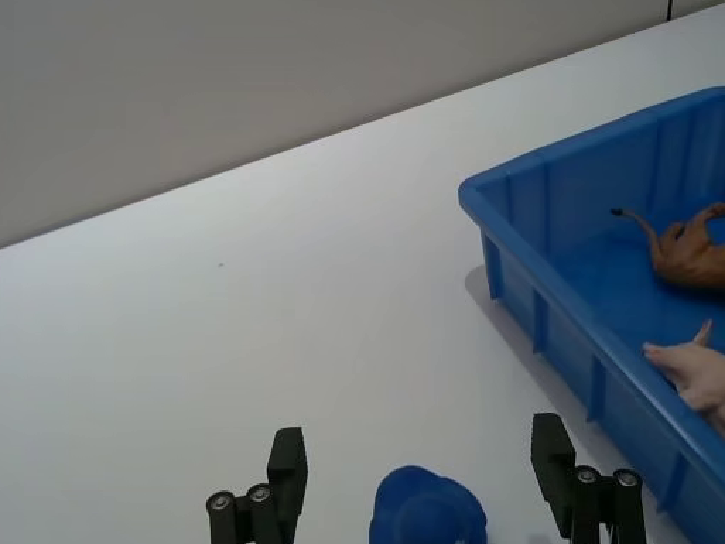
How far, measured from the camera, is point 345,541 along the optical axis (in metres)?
0.239

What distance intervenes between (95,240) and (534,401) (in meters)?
0.340

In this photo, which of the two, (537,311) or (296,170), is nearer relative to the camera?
(537,311)

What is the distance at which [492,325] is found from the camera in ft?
1.004

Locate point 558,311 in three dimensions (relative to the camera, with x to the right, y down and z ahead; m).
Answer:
(0.075, 0.015, 0.209)

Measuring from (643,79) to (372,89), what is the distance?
0.776 ft

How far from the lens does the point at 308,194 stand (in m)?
0.425

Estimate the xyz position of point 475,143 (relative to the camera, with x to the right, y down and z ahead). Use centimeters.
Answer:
(9.0, -10.2, 43.5)

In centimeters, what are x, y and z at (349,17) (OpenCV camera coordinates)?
(-1.0, -21.2, 45.5)

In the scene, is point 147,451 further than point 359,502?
Yes

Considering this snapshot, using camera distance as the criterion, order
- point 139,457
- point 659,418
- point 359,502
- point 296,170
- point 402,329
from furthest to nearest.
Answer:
point 296,170 → point 402,329 → point 139,457 → point 359,502 → point 659,418

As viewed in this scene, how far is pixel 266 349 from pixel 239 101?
0.792 feet

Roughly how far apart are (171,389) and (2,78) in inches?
10.66

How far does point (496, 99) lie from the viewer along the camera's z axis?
480mm

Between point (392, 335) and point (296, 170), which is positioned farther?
point (296, 170)

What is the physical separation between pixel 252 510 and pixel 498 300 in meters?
0.204

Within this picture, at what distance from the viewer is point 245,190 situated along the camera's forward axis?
446 mm

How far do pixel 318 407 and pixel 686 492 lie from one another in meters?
0.165

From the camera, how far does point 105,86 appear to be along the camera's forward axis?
0.427 metres

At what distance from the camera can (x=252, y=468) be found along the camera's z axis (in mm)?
267

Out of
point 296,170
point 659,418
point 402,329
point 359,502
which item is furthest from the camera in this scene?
point 296,170

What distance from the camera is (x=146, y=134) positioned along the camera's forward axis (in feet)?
1.498

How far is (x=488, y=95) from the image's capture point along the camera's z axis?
489 millimetres
